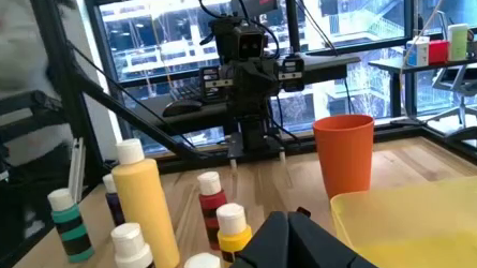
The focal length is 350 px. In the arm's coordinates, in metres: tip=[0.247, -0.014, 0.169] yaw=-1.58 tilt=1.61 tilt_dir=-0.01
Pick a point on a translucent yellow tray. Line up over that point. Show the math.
Translucent yellow tray: at (457, 234)
Spot straight below the gripper: below the image
Gap right in the image ≈ 0.194 m
Gap up in the image ≈ 0.262 m
Image right, in the arm's axes = (cos(yaw), sin(yaw)) = (cos(-1.58), sin(-1.58)) = (-0.009, -1.000)
Image up, in the arm's axes = (-sin(yaw), cos(yaw)) = (1.000, -0.009)
Move = gap right * image right + gap up * image up = 0.194 * (-0.009, -1.000) + 0.262 * (1.000, -0.009) = (0.260, -0.196) m
New position = tip + move = (0.247, -0.014) + (0.260, -0.196) = (0.507, -0.210) m
Distance to move = sqrt(0.260^2 + (-0.196)^2) = 0.326 m
Lined up before moving (within 0.02 m)? 0.326 >= 0.02, so no
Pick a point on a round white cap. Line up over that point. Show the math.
Round white cap: at (204, 265)
Spot straight below the gripper: below the image
Gap right in the image ≈ -0.065 m
Gap up in the image ≈ 0.118 m
Image right, in the arm's axes = (cos(yaw), sin(yaw)) = (cos(-1.58), sin(-1.58)) = (-0.009, -1.000)
Image up, in the arm's axes = (-sin(yaw), cos(yaw)) = (1.000, -0.009)
Move = gap right * image right + gap up * image up = -0.065 * (-0.009, -1.000) + 0.118 * (1.000, -0.009) = (0.119, 0.064) m
New position = tip + move = (0.247, -0.014) + (0.119, 0.064) = (0.366, 0.050) m
Distance to move = sqrt(0.119^2 + 0.064^2) = 0.135 m
Lined up before moving (within 0.02 m)? 0.135 >= 0.02, so no
